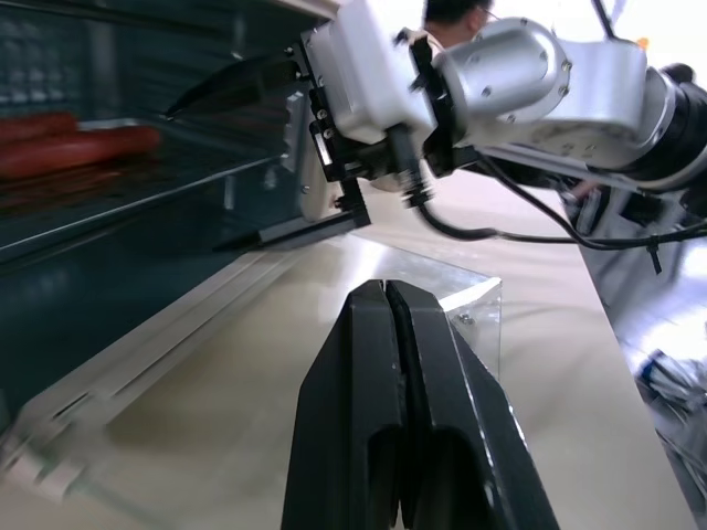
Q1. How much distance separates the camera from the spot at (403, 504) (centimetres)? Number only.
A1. 6.4

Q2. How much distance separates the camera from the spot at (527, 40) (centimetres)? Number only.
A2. 20.8

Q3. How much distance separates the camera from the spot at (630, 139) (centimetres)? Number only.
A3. 23.6

